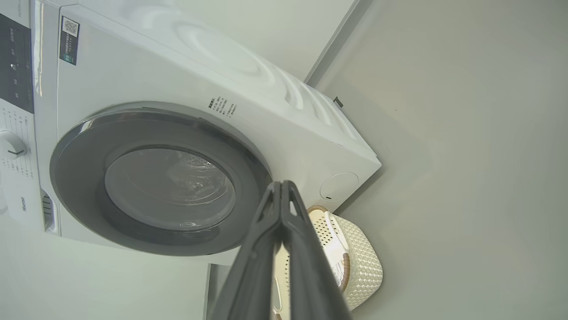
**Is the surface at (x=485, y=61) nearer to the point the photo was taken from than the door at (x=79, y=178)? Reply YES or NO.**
NO

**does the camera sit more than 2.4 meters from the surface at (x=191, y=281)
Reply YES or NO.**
NO

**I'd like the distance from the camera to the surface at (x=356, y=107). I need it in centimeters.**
78.0

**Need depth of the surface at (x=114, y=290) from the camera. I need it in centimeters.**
102.8

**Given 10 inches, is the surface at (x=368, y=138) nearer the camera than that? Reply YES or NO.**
NO

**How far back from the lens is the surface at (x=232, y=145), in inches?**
15.4

